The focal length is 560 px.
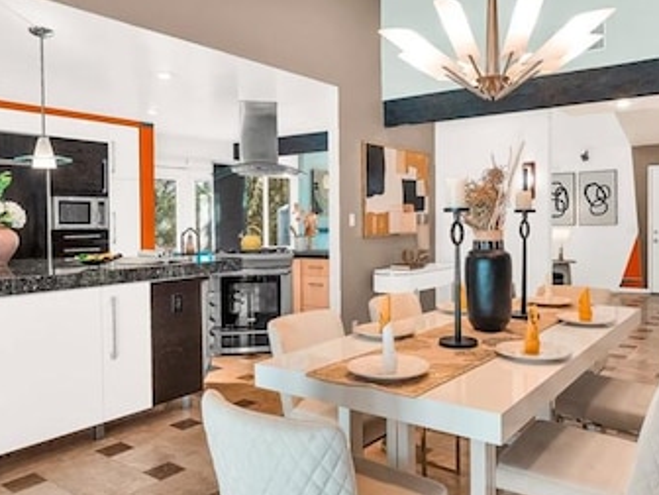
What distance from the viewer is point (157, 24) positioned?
136 inches

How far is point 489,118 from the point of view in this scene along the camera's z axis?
5712 millimetres

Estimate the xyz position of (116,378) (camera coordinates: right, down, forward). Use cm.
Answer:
(-120, 74, 331)

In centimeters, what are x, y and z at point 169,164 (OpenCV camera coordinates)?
(-217, -116, 779)

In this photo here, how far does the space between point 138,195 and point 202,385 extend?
11.0 feet

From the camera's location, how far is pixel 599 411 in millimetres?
2192

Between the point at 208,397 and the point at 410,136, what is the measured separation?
15.8 ft

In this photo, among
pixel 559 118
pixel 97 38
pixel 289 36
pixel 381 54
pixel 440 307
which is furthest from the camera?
pixel 559 118

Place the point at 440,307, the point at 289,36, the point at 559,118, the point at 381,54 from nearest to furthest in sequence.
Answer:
the point at 440,307 < the point at 289,36 < the point at 381,54 < the point at 559,118

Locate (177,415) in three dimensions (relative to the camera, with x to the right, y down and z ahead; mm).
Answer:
(-936, 1043, 3626)

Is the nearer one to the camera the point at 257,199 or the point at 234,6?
the point at 234,6

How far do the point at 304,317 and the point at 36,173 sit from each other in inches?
171

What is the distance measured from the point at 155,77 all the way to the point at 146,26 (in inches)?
48.0

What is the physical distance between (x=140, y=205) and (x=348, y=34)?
126 inches

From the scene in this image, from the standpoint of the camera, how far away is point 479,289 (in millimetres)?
2179

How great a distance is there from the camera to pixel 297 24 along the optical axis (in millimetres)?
4380

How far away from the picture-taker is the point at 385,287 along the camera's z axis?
16.9 feet

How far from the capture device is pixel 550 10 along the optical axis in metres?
4.44

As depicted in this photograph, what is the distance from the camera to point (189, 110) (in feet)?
19.6

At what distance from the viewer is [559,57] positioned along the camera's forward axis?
2.46m

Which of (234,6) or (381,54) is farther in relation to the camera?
(381,54)

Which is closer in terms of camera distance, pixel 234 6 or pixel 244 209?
pixel 234 6

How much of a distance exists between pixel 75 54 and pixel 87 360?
2.14m
